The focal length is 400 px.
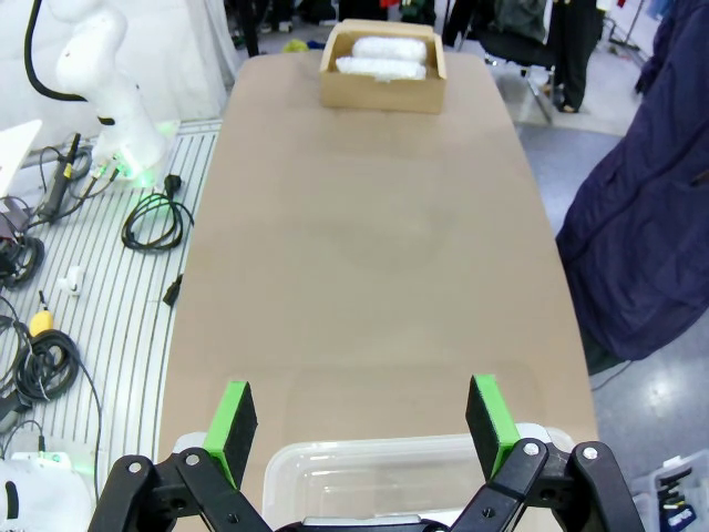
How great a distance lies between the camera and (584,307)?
2.210 ft

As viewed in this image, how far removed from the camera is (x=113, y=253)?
0.77m

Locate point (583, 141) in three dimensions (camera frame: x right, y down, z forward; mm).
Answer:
(1388, -810, 2099)

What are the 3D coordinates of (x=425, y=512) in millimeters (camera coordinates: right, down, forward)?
(85, 285, 422)

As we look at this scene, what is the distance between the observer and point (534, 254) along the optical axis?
60.4cm

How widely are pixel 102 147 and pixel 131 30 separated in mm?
1178

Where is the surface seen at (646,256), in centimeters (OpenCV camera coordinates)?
(45.1, -2.8, 51.2)

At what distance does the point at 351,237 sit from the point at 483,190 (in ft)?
0.82

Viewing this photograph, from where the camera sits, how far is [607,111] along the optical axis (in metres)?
2.29

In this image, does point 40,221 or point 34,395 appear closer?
point 34,395

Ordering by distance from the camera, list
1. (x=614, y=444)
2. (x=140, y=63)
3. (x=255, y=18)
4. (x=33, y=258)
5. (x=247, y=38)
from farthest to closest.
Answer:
1. (x=255, y=18)
2. (x=247, y=38)
3. (x=140, y=63)
4. (x=614, y=444)
5. (x=33, y=258)

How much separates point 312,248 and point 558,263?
1.289 ft

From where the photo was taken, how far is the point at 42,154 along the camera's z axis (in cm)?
102.8

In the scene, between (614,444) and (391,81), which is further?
(614,444)

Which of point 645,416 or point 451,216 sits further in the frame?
point 645,416

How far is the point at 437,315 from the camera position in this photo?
0.56m

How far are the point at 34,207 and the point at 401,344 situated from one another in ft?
3.62

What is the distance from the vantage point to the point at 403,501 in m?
0.43

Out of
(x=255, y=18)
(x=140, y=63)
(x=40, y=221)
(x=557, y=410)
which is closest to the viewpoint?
(x=557, y=410)

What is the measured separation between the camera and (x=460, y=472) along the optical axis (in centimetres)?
45.0

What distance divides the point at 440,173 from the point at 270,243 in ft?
1.04

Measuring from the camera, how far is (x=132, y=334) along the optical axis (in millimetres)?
685

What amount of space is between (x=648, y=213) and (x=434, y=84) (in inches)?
17.83
